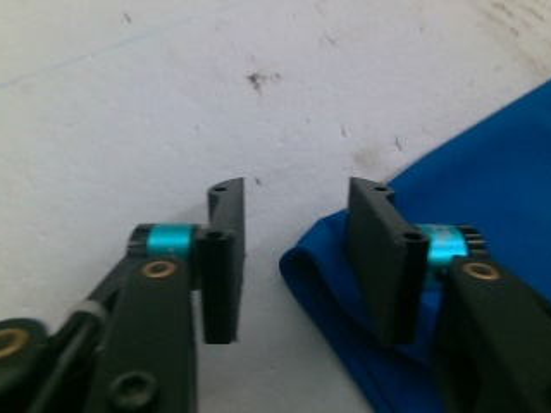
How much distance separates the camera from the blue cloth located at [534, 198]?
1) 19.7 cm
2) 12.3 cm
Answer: 2
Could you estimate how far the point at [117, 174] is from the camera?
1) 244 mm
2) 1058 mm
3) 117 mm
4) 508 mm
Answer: 3
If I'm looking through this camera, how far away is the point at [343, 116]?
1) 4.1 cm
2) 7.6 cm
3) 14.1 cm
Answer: 3
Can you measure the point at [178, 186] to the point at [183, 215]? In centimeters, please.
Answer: 1.0 cm.
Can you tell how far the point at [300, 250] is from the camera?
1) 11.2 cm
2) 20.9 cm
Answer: 1
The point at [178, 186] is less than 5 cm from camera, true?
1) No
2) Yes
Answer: 1
